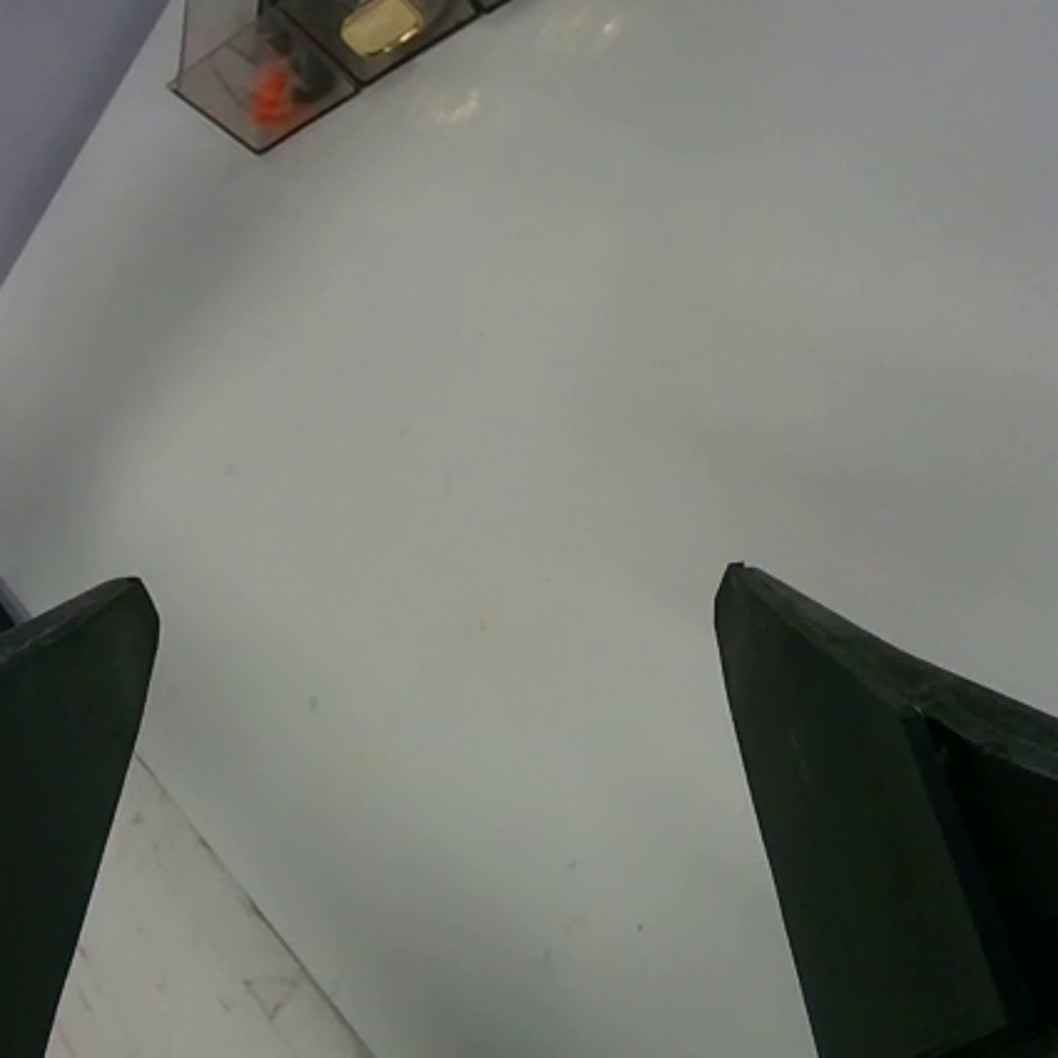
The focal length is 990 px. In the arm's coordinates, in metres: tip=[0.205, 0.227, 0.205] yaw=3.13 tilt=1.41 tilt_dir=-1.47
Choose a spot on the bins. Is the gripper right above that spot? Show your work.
Bins: pixel (377, 13)
Where the gripper would land: (815, 786)
Gap right in the image ≈ -0.122 m
Gap up in the image ≈ 0.360 m
Image right, in the arm's axes = (cos(yaw), sin(yaw)) = (cos(3.13), sin(3.13)) = (-1.000, 0.012)
Image up, in the arm's axes = (-sin(yaw), cos(yaw)) = (-0.012, -1.000)
Move = gap right * image right + gap up * image up = -0.122 * (-1.000, 0.012) + 0.360 * (-0.012, -1.000) = (0.118, -0.361) m
Goal = tip + move = (0.205, 0.227) + (0.118, -0.361) = (0.323, -0.134) m
Distance to move = sqrt(0.118^2 + (-0.361)^2) = 0.380 m
Lined up (within 0.02 m)? 0.380 >= 0.02, so no
